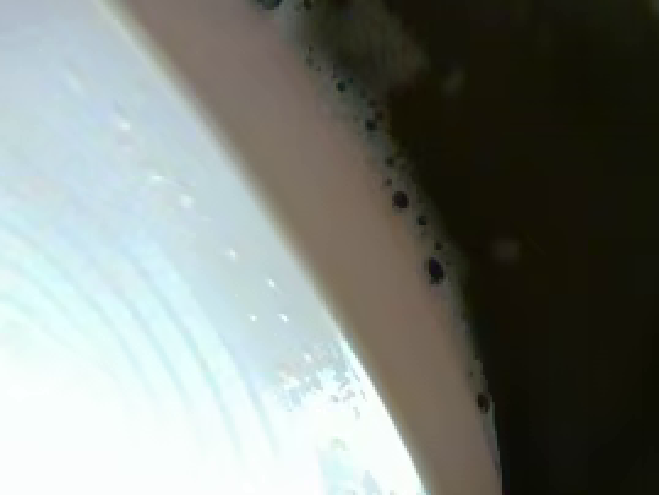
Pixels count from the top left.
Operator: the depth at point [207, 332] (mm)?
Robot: ~107 mm
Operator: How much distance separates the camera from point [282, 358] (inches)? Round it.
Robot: ~4 in
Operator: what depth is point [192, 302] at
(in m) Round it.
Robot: ~0.11 m
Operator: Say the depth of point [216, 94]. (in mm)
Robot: ~83 mm
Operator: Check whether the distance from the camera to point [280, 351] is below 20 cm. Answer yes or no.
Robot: Yes
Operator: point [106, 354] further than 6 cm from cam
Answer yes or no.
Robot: Yes
